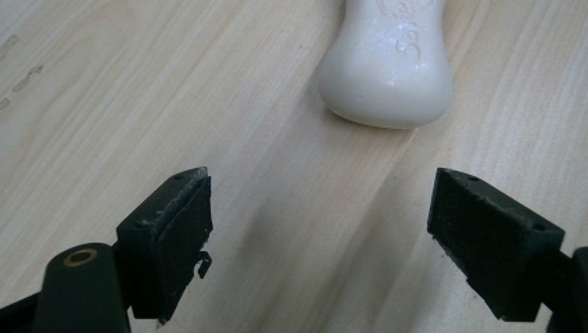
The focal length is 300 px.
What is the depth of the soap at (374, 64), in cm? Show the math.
Actual span ≈ 4.9 cm
Endpoints: (319, 64), (448, 64)
Span in pixels = 448 - 319 = 129 px
Depth = focal length × actual span / span in pixels = 300 × 4.9 / 129 = 11.4 cm
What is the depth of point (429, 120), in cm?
11.3
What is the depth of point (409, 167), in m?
0.13
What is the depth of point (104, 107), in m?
0.15
